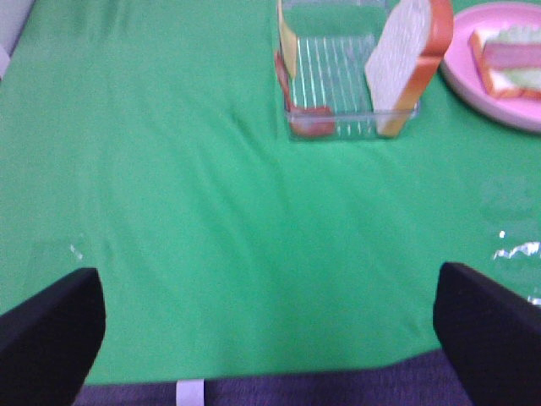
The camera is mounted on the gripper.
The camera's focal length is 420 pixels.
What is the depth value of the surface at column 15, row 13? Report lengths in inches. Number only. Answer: 20.9
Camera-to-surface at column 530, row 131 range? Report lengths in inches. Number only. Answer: 17.3
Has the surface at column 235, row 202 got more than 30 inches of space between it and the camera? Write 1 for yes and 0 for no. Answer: 0
